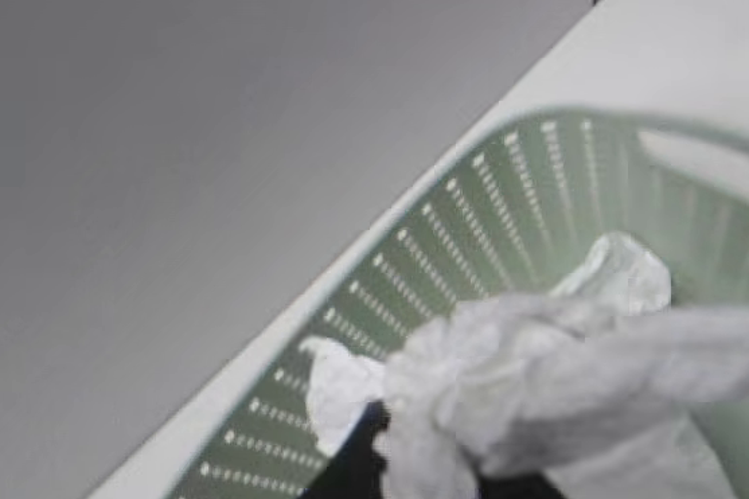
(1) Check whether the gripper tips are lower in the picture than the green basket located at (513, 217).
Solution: Yes
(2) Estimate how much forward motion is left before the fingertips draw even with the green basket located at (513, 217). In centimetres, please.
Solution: 12.5 centimetres
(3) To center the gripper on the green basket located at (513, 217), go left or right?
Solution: Right
